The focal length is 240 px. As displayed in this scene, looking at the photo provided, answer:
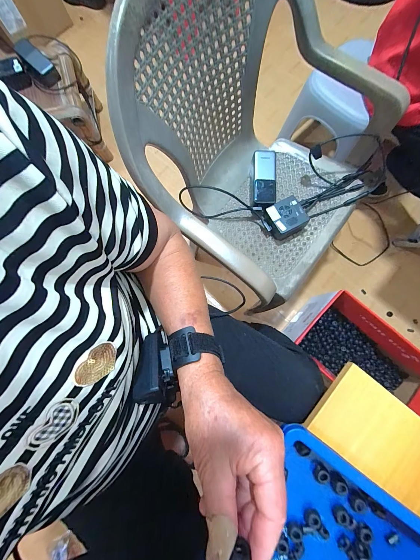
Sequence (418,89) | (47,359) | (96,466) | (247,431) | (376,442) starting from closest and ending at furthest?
(47,359), (247,431), (96,466), (376,442), (418,89)

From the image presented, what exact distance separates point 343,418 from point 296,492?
0.109 m

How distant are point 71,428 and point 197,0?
0.526 m

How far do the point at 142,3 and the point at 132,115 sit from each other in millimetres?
116

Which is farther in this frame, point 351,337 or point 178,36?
point 351,337

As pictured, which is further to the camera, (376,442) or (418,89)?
(418,89)

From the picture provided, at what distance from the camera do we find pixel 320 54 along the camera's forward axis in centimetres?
40.6

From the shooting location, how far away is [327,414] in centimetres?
32.4

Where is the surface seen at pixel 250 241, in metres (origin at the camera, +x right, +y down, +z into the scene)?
(0.098, -0.095, 0.573)

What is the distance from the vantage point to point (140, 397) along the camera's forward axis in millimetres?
243

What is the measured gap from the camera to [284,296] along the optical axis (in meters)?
0.533

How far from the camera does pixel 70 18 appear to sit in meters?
1.082

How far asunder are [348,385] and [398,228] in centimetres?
81.7

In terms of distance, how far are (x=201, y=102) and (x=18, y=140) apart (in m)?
0.405

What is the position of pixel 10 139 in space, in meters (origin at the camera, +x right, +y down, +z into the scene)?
(-0.098, -0.070, 0.115)

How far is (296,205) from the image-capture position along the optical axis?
0.538 meters

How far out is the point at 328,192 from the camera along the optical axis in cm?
56.6

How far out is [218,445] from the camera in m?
0.185

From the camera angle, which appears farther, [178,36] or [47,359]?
[178,36]

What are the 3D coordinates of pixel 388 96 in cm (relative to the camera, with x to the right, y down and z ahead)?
(33.1, -34.3, 42.8)

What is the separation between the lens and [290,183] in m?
0.602

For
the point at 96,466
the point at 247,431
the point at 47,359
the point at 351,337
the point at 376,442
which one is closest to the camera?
the point at 47,359

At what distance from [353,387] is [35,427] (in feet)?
1.160
